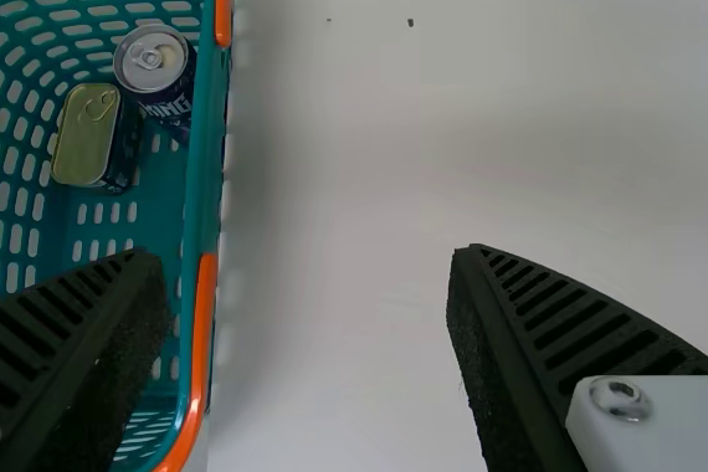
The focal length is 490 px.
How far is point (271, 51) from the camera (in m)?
0.34
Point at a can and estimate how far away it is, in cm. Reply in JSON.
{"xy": [153, 59], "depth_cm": 33.6}
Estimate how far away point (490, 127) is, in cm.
31.5
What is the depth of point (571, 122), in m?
0.31
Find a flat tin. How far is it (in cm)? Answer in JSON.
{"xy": [86, 136], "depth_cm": 44.5}
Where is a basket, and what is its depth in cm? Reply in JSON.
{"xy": [203, 148], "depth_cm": 25.9}
